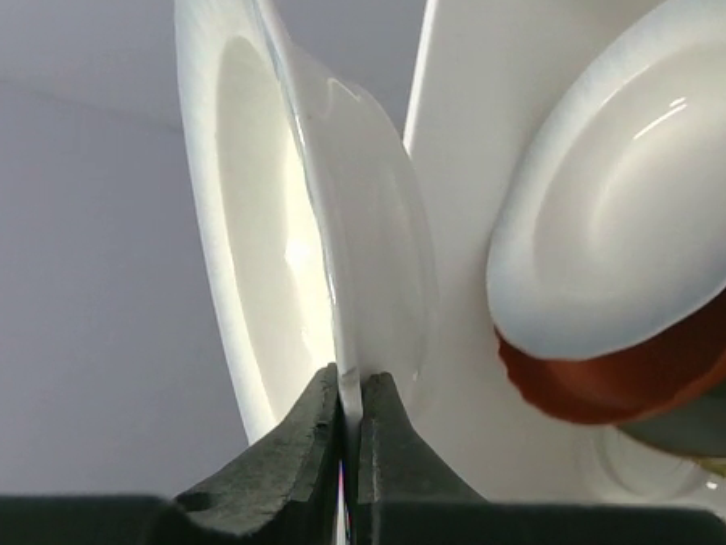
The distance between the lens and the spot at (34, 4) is twenty-two inches.
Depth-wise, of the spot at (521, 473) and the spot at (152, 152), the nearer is the spot at (521, 473).
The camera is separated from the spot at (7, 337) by twenty-nine inches.
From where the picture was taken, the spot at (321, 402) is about five inches away.
